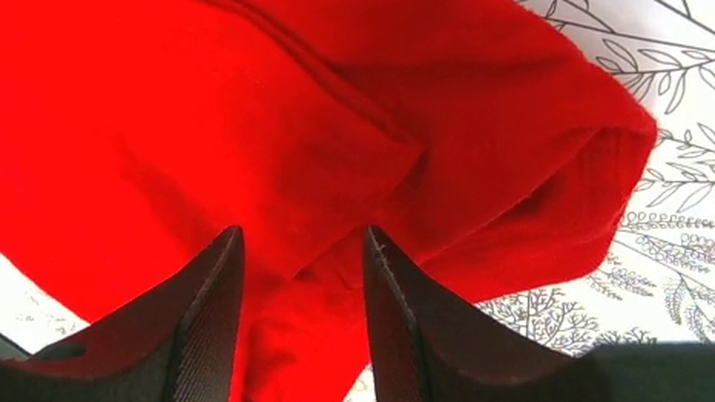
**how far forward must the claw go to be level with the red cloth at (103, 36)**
around 4.5 centimetres

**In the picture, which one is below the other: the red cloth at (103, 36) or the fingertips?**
the fingertips

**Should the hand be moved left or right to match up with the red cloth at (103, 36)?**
left

